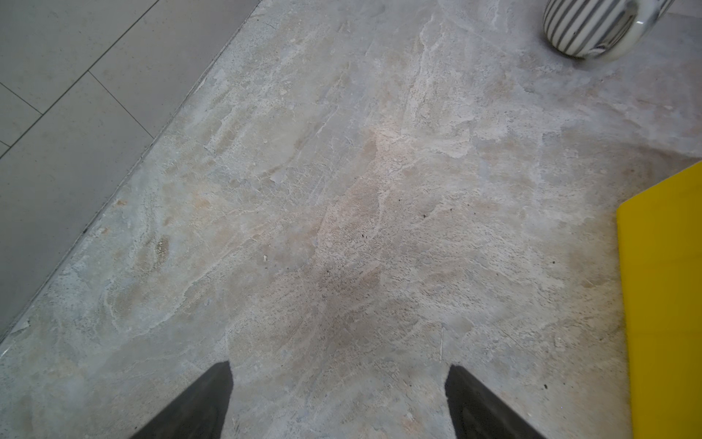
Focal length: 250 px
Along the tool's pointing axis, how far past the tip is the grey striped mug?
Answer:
9.5 inches
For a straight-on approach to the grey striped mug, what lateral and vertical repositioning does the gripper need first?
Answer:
9.9 inches to the right; 5.7 inches up
